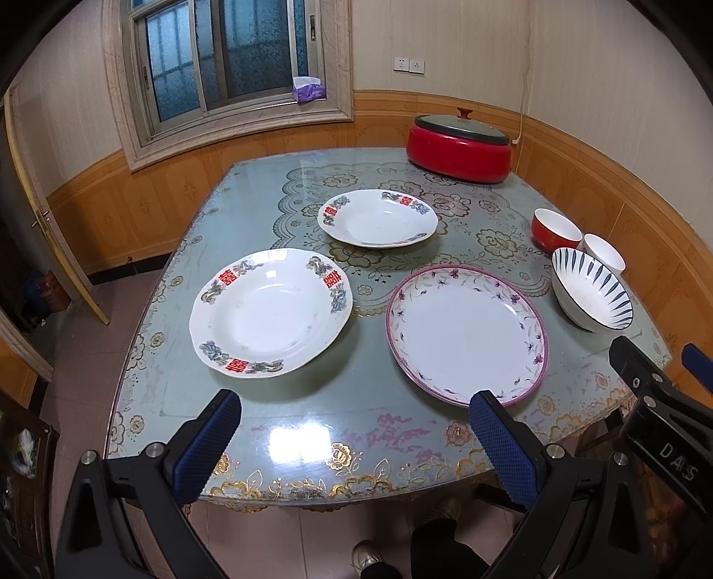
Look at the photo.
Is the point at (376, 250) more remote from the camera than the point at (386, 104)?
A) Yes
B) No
B
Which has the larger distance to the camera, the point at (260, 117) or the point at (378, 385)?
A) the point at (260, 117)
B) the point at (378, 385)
A
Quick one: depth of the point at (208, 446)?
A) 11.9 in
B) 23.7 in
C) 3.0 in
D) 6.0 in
C
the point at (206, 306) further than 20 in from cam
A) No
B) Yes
A
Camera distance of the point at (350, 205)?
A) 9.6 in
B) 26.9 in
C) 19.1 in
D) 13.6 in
C
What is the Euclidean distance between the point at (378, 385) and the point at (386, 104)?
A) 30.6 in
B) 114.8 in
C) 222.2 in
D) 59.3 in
D
